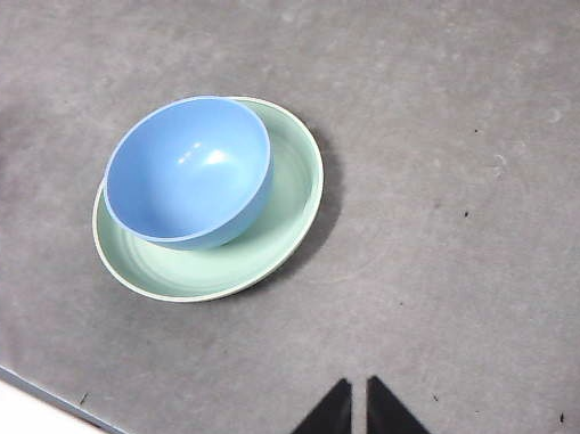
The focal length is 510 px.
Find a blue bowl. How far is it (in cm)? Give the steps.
Position in the image: (189, 173)
Edge pixels: (105, 173), (271, 173)
Size in pixels = 271 - 105 = 166 px
True size ≈ 13.6 cm
Distance from the camera = focal length * true size / size in pixels = 510 * 13.6 / 166 = 41.8 cm
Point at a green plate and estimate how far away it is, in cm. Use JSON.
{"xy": [158, 272], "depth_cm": 43.2}
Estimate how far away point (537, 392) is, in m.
0.347
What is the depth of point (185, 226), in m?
0.433
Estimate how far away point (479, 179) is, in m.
0.422
